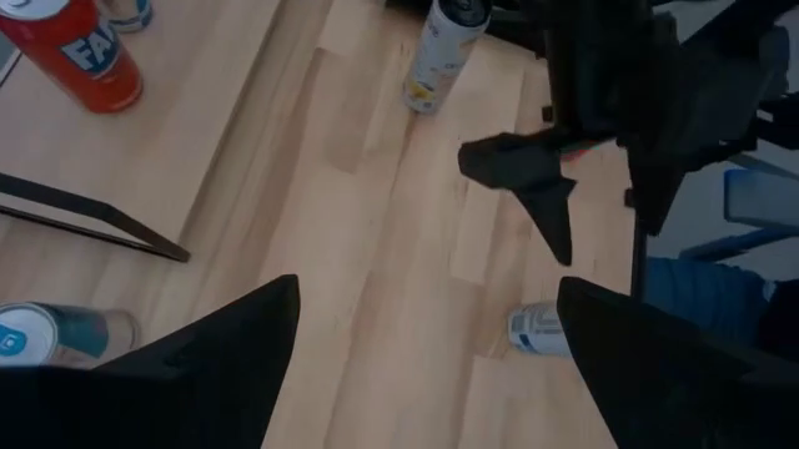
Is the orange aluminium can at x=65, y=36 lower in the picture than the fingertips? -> No.
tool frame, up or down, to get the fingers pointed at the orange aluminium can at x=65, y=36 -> Up.
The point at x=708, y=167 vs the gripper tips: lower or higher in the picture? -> Higher.
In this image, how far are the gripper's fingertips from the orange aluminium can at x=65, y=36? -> 0.354 m.
